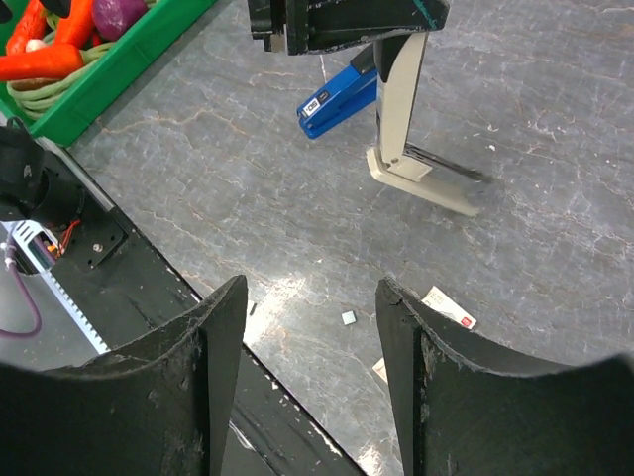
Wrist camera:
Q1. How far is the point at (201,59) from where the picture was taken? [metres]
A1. Estimated at 0.55 metres.

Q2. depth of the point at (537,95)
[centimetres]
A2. Somewhere near 45 centimetres.

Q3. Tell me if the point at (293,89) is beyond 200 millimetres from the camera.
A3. Yes

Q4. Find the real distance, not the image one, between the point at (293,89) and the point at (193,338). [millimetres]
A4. Estimated: 474 millimetres.

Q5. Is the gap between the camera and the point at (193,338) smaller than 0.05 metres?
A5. No

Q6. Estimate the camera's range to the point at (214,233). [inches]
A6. It's roughly 19 inches from the lens.

